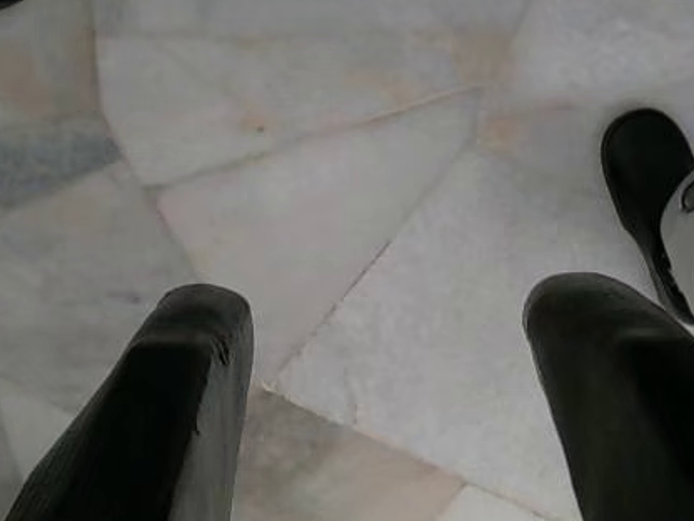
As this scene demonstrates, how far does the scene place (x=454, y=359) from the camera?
67.5cm

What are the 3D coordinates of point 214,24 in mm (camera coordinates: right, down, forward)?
(-124, -221, 639)

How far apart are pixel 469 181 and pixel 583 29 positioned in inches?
6.30

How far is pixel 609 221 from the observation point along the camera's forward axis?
61.7 centimetres

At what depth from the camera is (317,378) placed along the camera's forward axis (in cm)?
71.2

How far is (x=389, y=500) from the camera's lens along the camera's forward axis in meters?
0.732

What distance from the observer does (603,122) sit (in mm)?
597

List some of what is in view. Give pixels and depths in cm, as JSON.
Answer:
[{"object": "marble floor", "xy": [312, 121], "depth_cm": 64.5}]

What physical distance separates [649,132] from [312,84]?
30.0cm

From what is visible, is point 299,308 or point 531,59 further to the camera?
point 299,308

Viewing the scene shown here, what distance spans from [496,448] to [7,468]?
2.014ft

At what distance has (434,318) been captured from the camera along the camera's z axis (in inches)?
26.30

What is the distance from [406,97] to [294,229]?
0.167m

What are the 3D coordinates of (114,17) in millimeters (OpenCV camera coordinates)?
(-224, -234, 657)

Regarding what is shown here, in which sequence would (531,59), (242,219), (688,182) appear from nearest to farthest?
(688,182)
(531,59)
(242,219)

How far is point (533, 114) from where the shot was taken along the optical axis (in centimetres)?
60.6

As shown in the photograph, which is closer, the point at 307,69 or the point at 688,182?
the point at 688,182

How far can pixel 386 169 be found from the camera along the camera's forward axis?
643 mm
